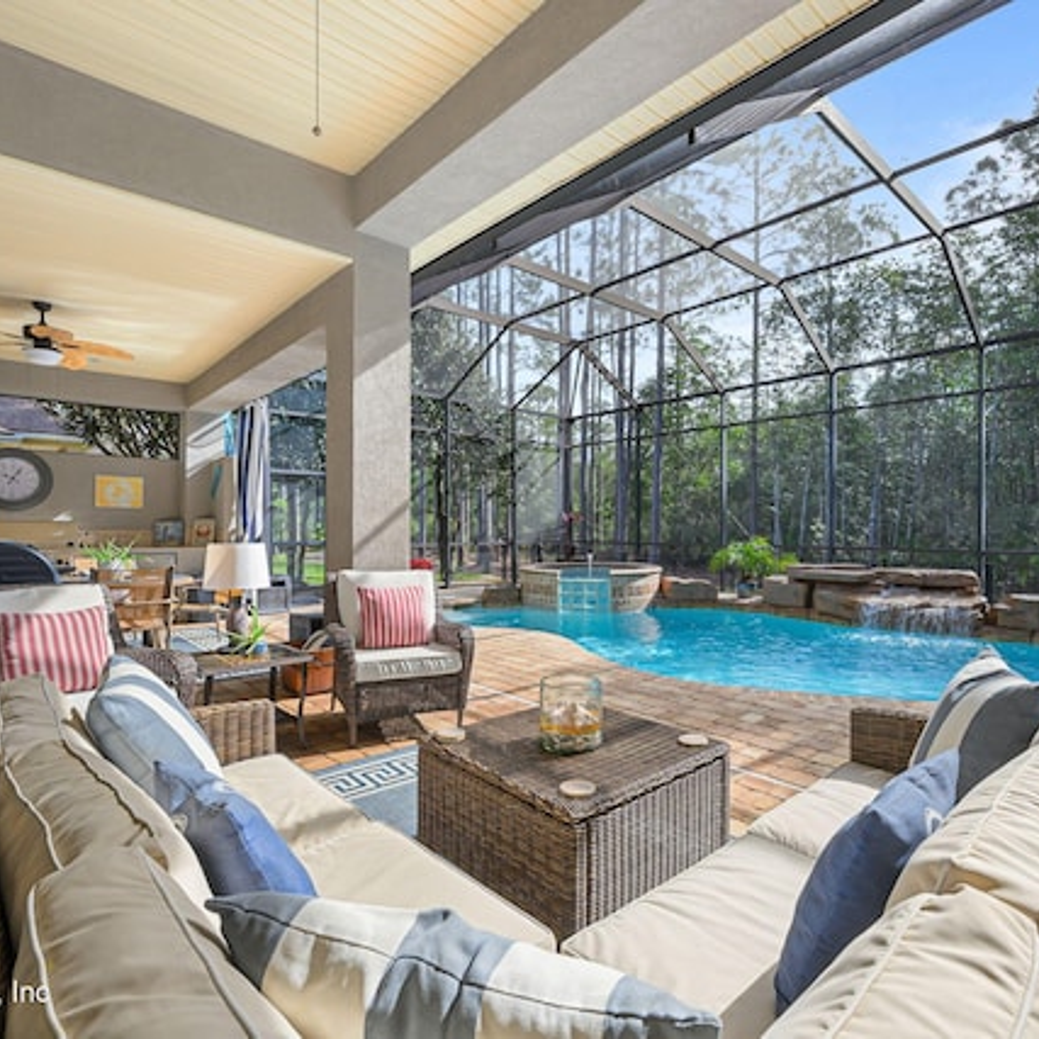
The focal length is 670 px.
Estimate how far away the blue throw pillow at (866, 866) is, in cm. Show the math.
Edges: (954, 750), (777, 1013)
True size ≈ 45.6 cm
Size in the image = sqrt((954 - 777)^2 + (1013 - 750)^2) = 317 px
Depth = focal length * true size / size in the image = 670 * 45.6 / 317 = 96.4 cm
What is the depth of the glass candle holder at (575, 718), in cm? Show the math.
Edges: (571, 674), (571, 754)
True size ≈ 25.1 cm
Size in the image = 754 - 674 = 80 px
Depth = focal length * true size / size in the image = 670 * 25.1 / 80 = 210.2 cm
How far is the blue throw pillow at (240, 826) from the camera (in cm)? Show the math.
Edges: (154, 764), (315, 895)
True size ≈ 32.7 cm
Size in the image = sqrt((315 - 154)^2 + (895 - 764)^2) = 208 px
Depth = focal length * true size / size in the image = 670 * 32.7 / 208 = 105.3 cm
